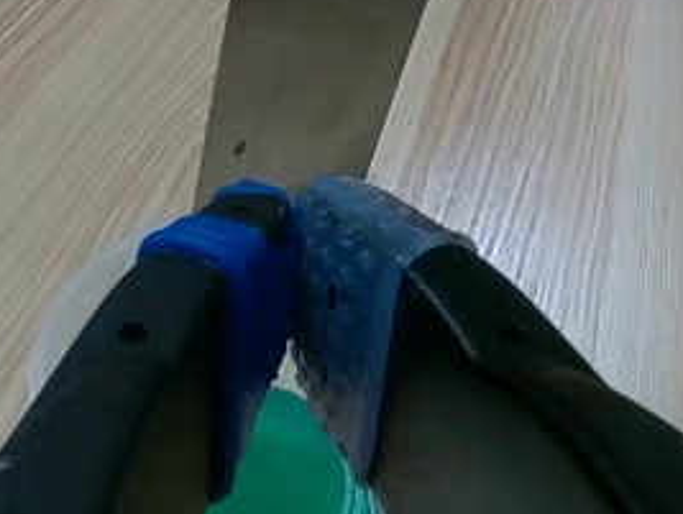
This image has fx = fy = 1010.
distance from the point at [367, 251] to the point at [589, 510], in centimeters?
4.0
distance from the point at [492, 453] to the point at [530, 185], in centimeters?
32.2
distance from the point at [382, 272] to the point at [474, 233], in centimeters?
27.8
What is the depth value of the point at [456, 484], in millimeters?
97
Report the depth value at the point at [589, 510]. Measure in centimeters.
7.8
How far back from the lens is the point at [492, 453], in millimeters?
90
